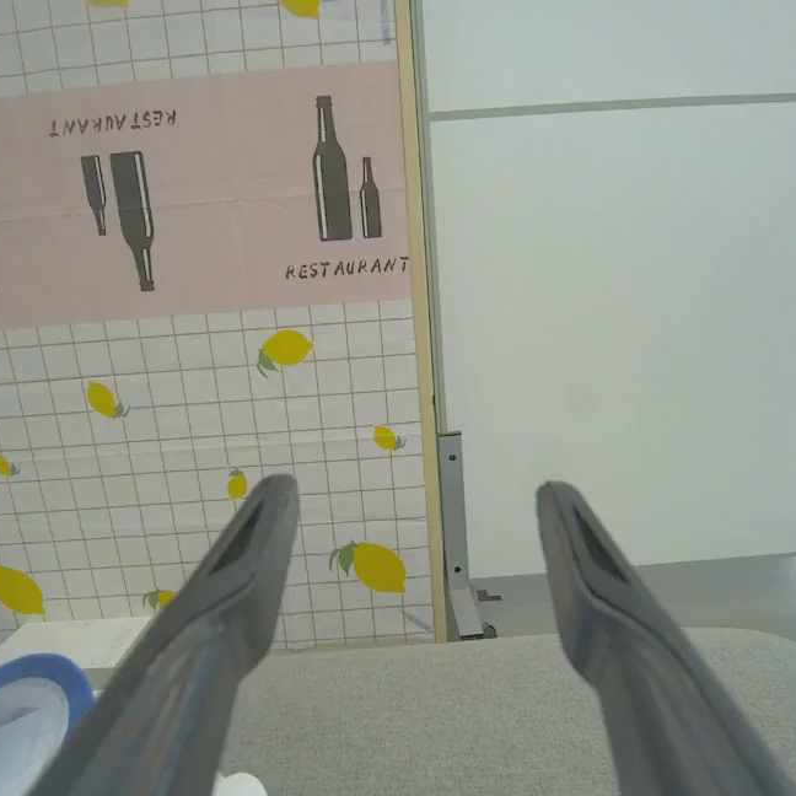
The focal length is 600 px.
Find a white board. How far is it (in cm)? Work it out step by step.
Location: (758, 280)
Endpoints: (764, 78), (764, 553)
Apparent size = 553 − 78 = 475 px
True size ≈ 81.8 cm
Distance = focal length × true size / apparent size = 600 × 81.8 / 475 = 103.3 cm
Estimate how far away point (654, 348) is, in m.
1.036
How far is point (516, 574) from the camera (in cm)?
113.0
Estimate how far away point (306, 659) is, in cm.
46.2
